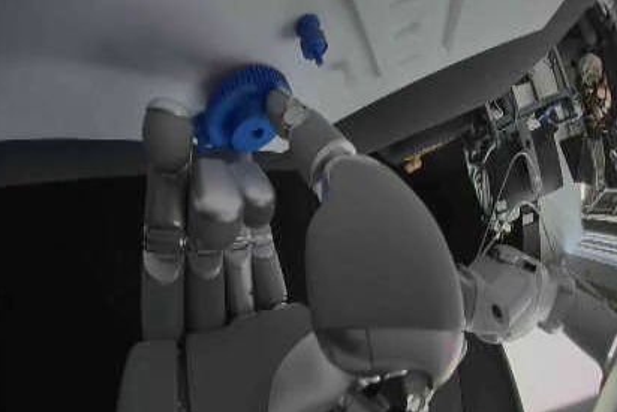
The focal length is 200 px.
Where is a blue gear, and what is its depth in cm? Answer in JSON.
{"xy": [234, 116], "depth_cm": 12.1}
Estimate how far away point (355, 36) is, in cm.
10.7
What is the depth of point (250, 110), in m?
0.116
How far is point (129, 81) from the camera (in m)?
0.080
